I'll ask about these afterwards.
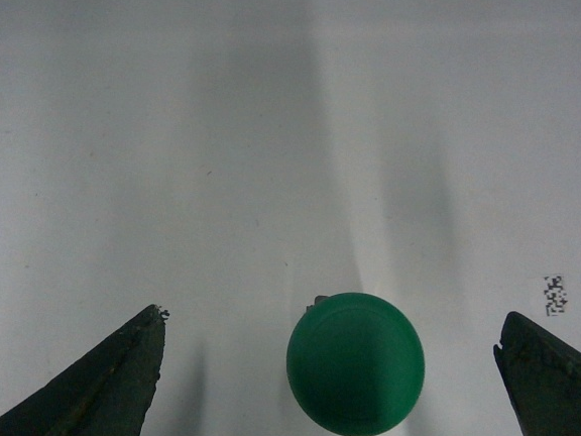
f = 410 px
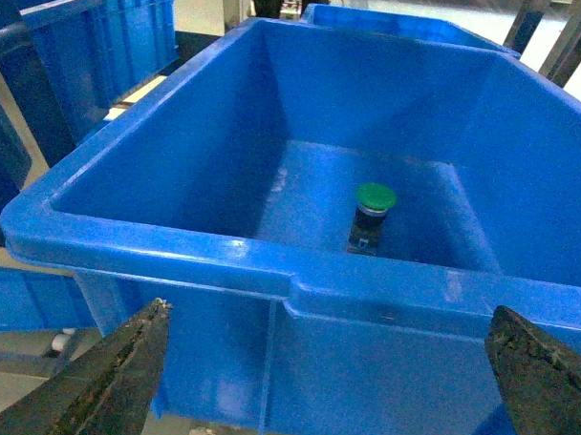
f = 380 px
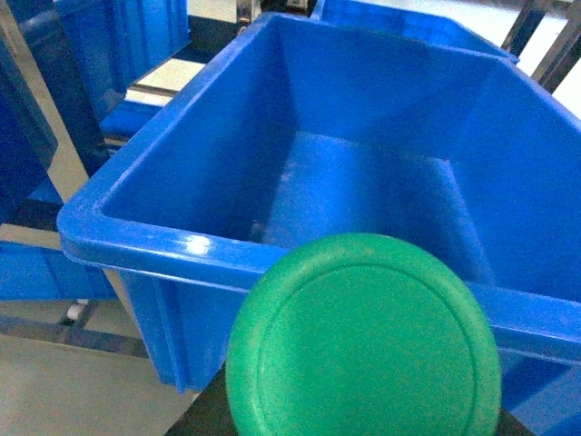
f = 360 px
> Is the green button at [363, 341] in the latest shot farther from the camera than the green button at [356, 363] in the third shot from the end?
no
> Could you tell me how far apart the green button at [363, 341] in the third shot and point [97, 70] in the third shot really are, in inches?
23.0 in
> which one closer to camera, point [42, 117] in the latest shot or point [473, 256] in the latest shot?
point [42, 117] in the latest shot
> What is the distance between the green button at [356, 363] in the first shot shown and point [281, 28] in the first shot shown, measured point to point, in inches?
7.7 in
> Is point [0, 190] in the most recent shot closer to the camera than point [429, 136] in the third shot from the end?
no
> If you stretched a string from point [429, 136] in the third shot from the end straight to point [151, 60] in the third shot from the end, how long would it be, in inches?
6.2 in
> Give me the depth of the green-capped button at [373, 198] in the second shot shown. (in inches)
14.1 in
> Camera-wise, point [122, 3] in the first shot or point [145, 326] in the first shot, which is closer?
point [145, 326] in the first shot
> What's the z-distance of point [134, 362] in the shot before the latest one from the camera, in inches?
3.1 in
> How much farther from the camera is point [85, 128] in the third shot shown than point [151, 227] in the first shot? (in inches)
3.6 in
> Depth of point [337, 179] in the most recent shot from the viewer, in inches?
20.9 in
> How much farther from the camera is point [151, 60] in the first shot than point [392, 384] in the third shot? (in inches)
6.4 in
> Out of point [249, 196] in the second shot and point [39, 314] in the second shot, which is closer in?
point [249, 196] in the second shot
